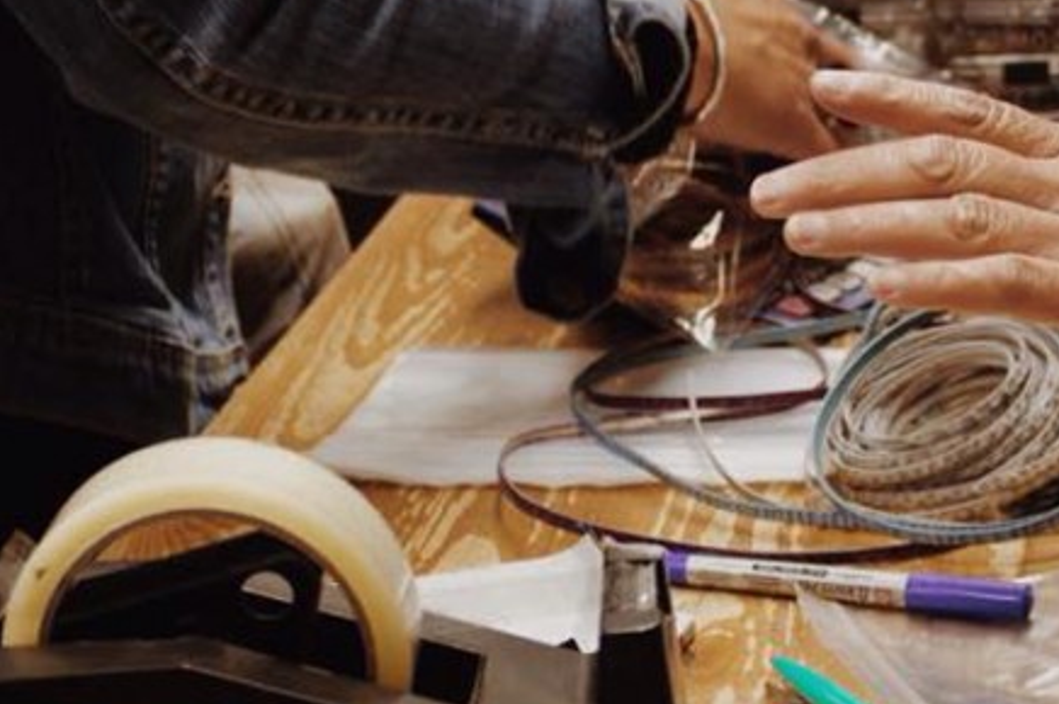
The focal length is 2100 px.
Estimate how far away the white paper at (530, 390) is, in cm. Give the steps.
Edges: (320, 439), (813, 436)
Real size across the line of sight ≈ 27.9 cm
Size in the image = √((813 - 320)² + (439 - 436)²) = 493 px
Distance from the camera = focal length · real size / size in the image = 2100 · 27.9 / 493 = 118.8 cm
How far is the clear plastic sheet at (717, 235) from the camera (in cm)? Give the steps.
Edges: (707, 149), (707, 346)
Real size across the line of sight ≈ 12.2 cm
Size in the image = 346 - 149 = 197 px
Distance from the camera = focal length · real size / size in the image = 2100 · 12.2 / 197 = 130.1 cm
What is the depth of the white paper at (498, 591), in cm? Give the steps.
Edges: (419, 608), (604, 566)
Real size across the line of sight ≈ 8.6 cm
Size in the image = √((604 - 419)² + (608 - 566)²) = 190 px
Distance from the camera = focal length · real size / size in the image = 2100 · 8.6 / 190 = 95.1 cm
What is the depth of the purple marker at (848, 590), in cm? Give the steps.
Edges: (665, 572), (1033, 604)
Real size across the line of sight ≈ 16.6 cm
Size in the image = √((1033 - 665)² + (604 - 572)²) = 369 px
Distance from the camera = focal length · real size / size in the image = 2100 · 16.6 / 369 = 94.5 cm
